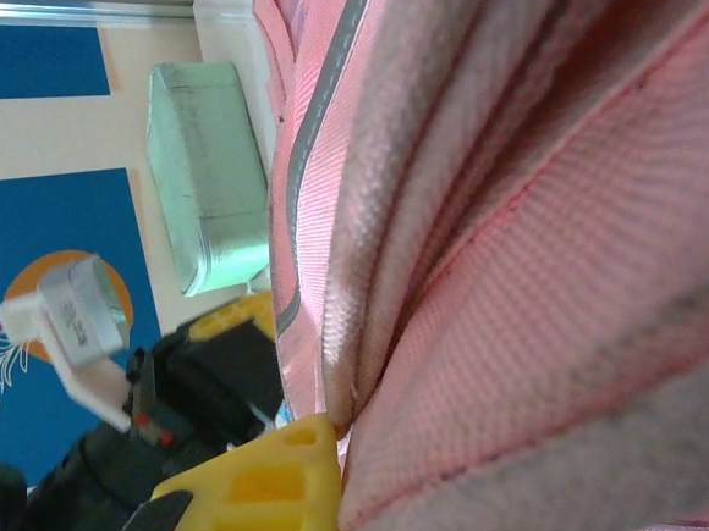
Question: Report the depth value at the spot at x=213, y=108. Use inches. Answer in a sentence.
Answer: The distance from the camera to the spot at x=213, y=108 is 21.4 inches.

Question: which is deeper the spot at x=73, y=466 or the spot at x=23, y=275
Answer in a sentence.
Answer: Depth comparison of the spot at x=73, y=466 and the spot at x=23, y=275: the farther is the spot at x=23, y=275.

Question: Depth reading at the spot at x=103, y=326 (inches)? Answer in a sentence.
Answer: The spot at x=103, y=326 lies at roughly 8.2 inches from the camera.

Question: Can you tell me which is farther away, the spot at x=227, y=252 or the spot at x=237, y=462? Answer in a sentence.
Answer: Of the spot at x=227, y=252 and the spot at x=237, y=462, the camera is farther from the spot at x=227, y=252.

Question: How far away from the viewer does the spot at x=158, y=379 sit (inches)? Answer in a sentence.
Answer: The image puts the spot at x=158, y=379 at a depth of 8.6 inches.

